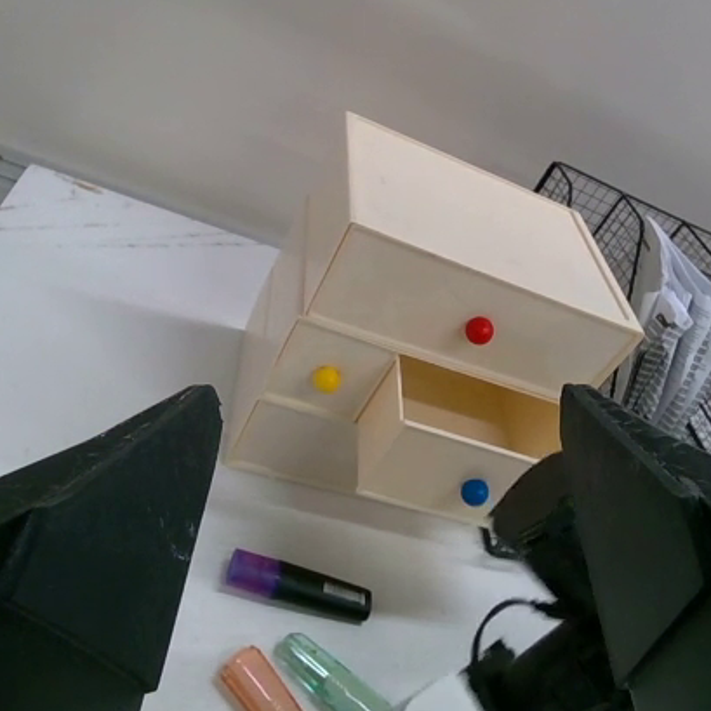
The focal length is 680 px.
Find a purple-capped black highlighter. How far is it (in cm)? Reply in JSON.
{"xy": [298, 586], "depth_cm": 46.4}
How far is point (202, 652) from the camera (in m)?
0.42
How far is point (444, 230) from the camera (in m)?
0.45
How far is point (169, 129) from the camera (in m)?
0.71
